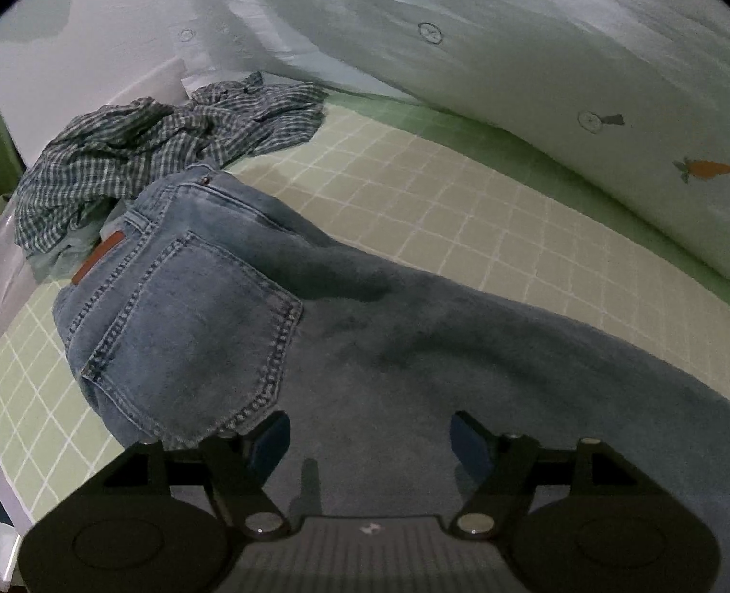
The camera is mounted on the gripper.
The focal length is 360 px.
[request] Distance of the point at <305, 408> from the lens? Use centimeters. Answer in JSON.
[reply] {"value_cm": 19.0}
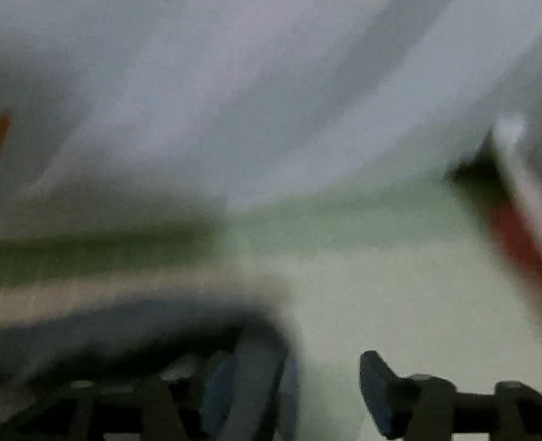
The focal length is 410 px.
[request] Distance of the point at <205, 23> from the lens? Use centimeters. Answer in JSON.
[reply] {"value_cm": 22.7}
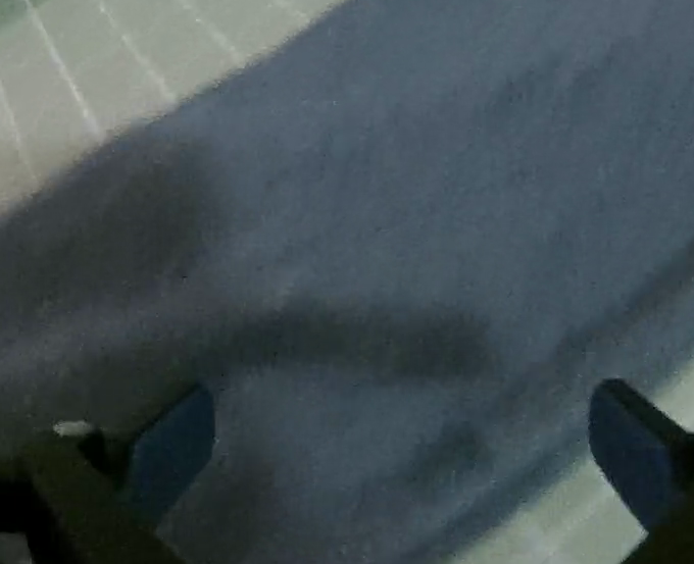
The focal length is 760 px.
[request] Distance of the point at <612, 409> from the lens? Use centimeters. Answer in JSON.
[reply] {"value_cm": 12.1}
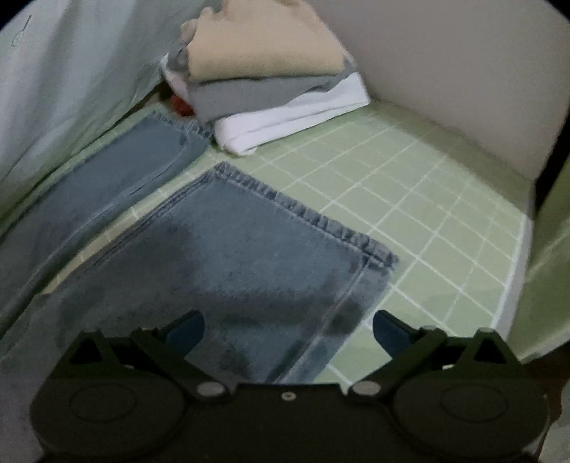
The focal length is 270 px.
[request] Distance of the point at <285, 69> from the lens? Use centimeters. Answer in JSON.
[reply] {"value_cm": 25.0}
